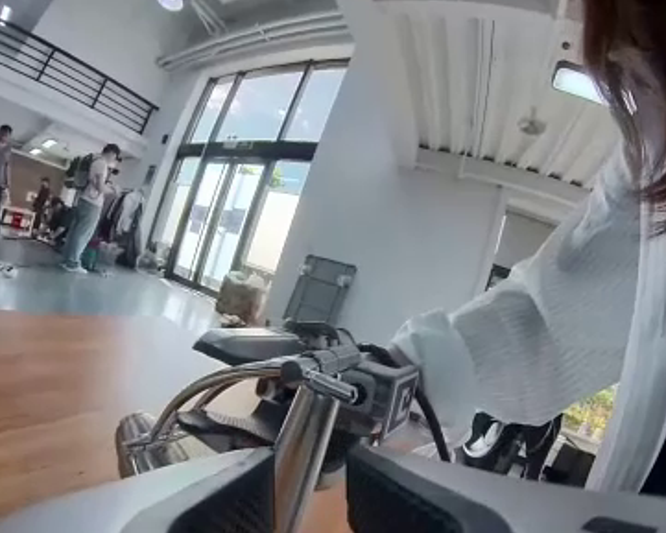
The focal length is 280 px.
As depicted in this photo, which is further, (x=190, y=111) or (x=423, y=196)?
(x=190, y=111)

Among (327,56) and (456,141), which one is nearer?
(456,141)

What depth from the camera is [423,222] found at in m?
3.26

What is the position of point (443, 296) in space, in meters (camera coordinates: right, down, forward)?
(1.236, 0.306, 3.017)

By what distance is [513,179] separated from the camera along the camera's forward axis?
2.86 metres

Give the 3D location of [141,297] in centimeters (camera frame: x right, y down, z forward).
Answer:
(-241.4, 33.1, 304.8)

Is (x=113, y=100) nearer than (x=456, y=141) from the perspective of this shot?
No

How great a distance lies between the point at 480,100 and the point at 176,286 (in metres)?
4.81

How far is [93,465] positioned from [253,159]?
5.05 m

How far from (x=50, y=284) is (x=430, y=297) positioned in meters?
4.14

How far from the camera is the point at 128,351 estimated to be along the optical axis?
0.59 meters

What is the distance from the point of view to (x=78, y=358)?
0.46 m

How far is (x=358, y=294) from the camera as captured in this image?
3.31m

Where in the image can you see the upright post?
(296,469)

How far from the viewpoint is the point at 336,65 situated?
4.58 meters

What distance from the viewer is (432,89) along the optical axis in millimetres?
2326

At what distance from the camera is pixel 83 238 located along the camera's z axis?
9.205 ft

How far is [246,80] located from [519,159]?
5.25 m
